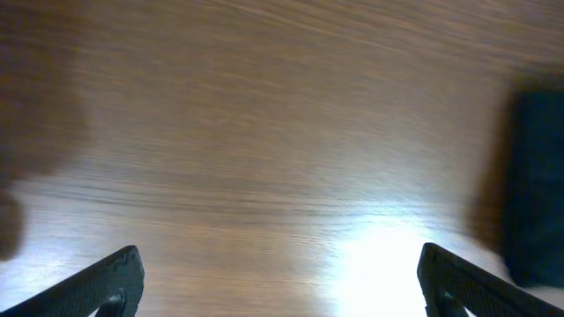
Quick one: fingertip distance to the black fabric at (x=533, y=210)? 31.5 centimeters
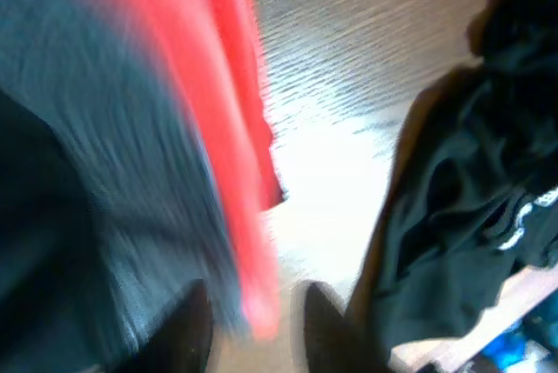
Quick one: fingertip distance to the black fabric at (x=526, y=133)? 22.1 centimeters
